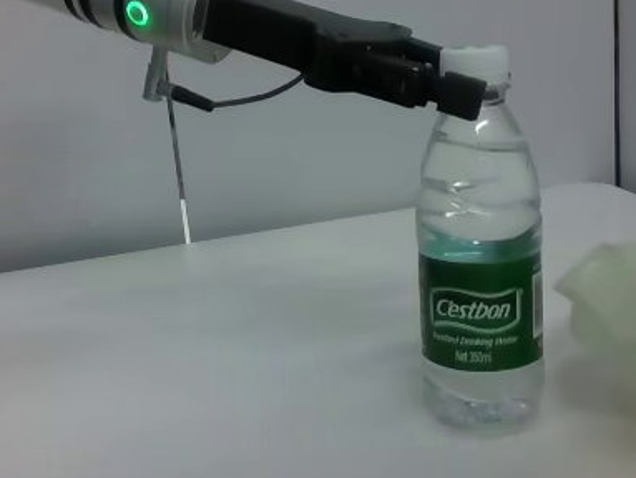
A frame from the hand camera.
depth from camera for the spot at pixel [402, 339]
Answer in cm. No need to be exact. 61 centimetres
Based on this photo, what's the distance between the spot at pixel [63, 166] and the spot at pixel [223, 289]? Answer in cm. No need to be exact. 20 centimetres
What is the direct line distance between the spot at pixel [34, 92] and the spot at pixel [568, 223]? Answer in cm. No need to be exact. 44 centimetres
